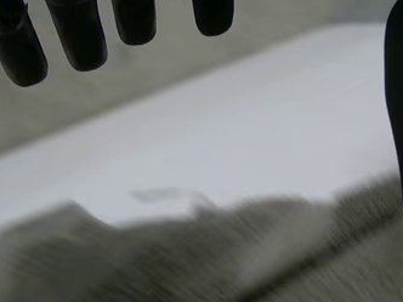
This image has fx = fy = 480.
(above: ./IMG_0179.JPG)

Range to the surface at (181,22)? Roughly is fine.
732mm.

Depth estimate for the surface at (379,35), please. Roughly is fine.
826mm.

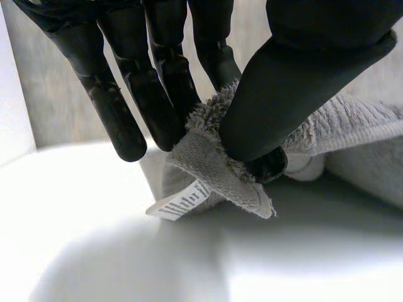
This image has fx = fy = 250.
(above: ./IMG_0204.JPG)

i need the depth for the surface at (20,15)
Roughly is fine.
489mm.

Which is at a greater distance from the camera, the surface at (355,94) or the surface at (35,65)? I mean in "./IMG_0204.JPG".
The surface at (355,94).

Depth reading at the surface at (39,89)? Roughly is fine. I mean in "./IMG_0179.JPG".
623mm.

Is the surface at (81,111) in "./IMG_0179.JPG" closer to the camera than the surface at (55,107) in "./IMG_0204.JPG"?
No.

